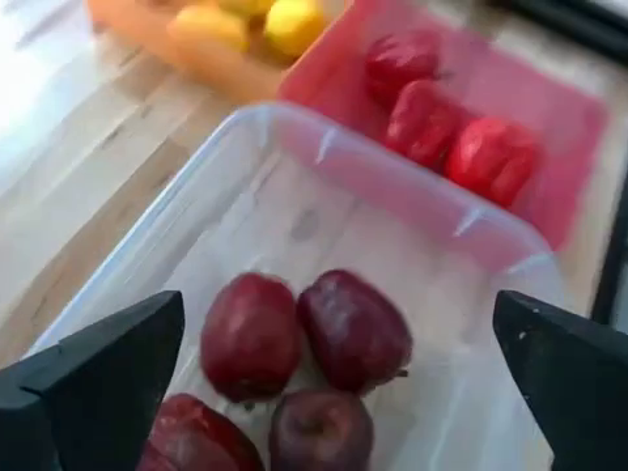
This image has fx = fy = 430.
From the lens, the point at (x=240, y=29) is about 39.6 cm away.
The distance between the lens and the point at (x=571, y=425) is 8.2 cm.
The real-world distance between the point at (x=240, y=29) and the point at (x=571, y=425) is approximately 40.7 cm.
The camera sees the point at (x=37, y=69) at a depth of 39.9 cm.
